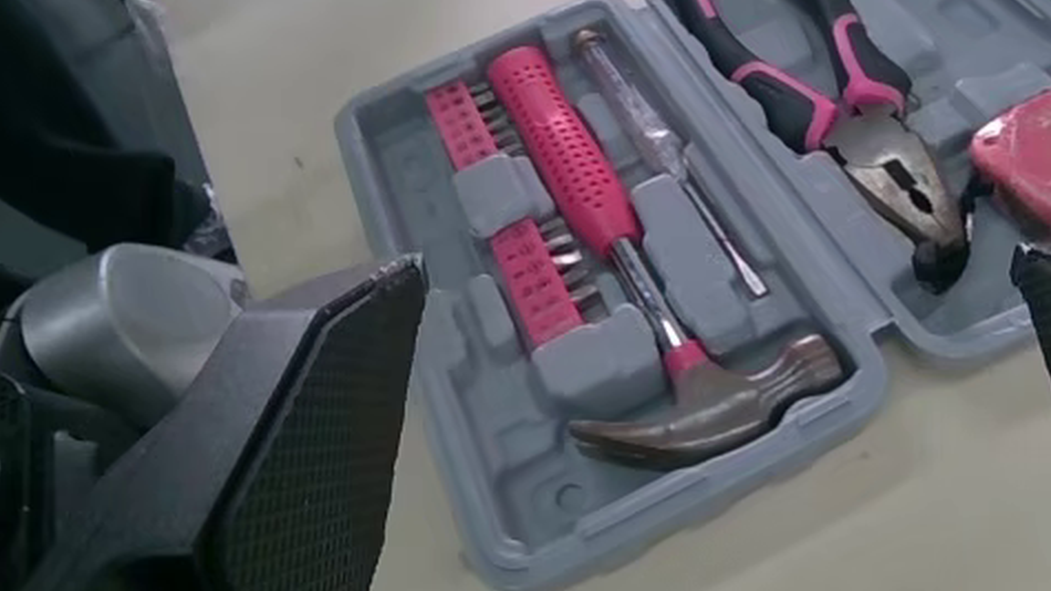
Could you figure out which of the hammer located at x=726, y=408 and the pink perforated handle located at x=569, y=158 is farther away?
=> The pink perforated handle
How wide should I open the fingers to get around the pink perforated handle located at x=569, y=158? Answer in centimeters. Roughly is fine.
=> Approximately 2 cm
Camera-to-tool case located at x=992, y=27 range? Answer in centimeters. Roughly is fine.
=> Approximately 31 cm
